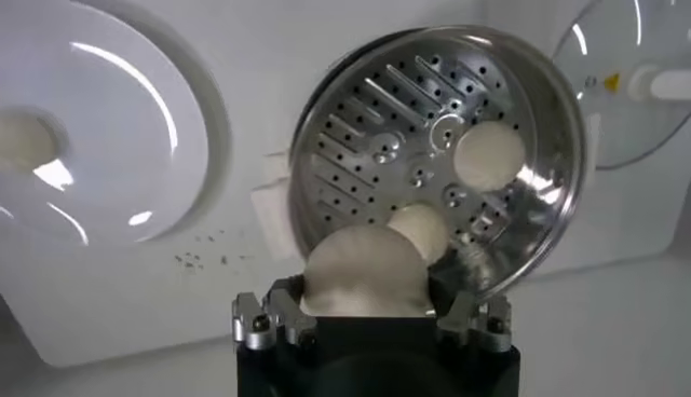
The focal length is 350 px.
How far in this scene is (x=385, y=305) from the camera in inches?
8.07

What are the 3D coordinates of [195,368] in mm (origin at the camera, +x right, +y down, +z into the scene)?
(-256, 281, 586)

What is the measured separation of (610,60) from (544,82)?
0.320 m

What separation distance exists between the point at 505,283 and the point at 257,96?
39.6cm

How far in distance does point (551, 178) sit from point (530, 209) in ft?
0.145

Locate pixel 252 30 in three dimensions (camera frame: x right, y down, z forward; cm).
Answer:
(-12.7, -22.2, 46.0)

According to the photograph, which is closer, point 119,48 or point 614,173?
point 119,48

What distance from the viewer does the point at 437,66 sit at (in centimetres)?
36.5

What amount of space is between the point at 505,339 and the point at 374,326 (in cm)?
5.6

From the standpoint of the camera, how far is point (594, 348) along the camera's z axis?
0.520 m

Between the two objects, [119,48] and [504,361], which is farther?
[119,48]

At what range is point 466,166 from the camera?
15.04 inches

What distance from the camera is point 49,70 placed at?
0.440m

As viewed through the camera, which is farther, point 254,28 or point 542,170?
point 254,28

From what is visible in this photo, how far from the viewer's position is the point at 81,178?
1.626 ft

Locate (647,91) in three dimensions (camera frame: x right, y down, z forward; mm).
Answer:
(442, -162, 520)

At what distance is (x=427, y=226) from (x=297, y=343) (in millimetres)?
276

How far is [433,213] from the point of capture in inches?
16.07

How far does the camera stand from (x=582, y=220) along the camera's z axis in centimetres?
64.9

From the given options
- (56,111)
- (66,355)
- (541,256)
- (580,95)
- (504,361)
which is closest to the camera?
(504,361)

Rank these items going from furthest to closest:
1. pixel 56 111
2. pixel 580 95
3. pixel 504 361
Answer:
1. pixel 580 95
2. pixel 56 111
3. pixel 504 361

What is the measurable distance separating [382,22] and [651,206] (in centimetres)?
61.1

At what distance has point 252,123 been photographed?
0.504 metres
